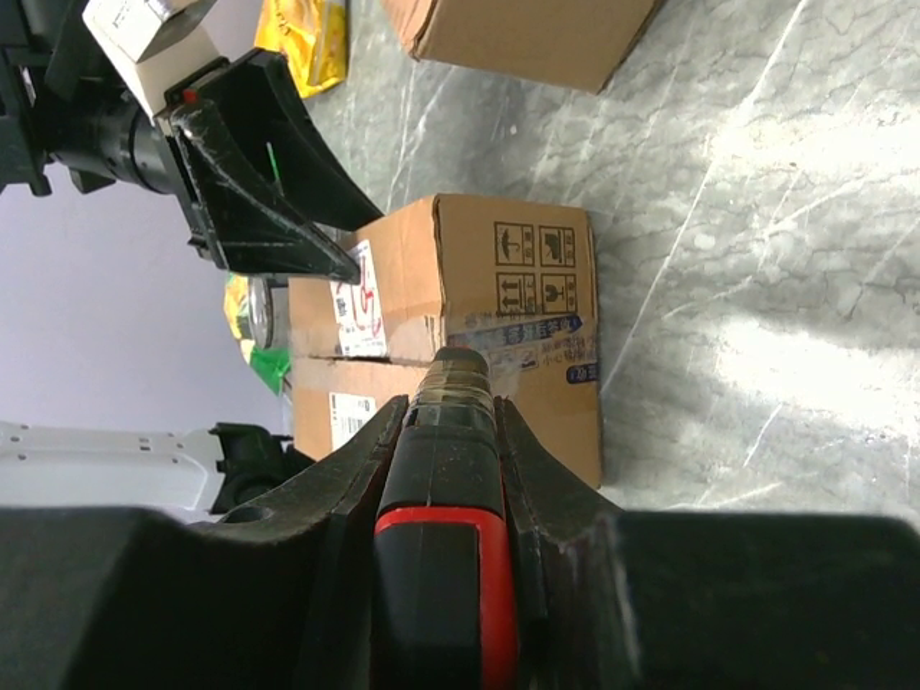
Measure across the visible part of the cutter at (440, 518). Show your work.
Real span ≈ 1.8 cm
Opposite edges: (377, 518), (506, 518)
Span in pixels = 506 − 377 = 129 px
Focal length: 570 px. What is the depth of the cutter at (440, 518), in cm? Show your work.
Distance = focal length × real span ÷ span in pixels = 570 × 1.8 ÷ 129 = 8.0 cm
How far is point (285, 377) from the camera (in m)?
0.67
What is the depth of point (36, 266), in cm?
67.5
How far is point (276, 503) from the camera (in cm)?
8.1
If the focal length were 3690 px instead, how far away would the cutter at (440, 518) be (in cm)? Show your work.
Distance = focal length × real span ÷ span in pixels = 3690 × 1.8 ÷ 129 = 51.5 cm
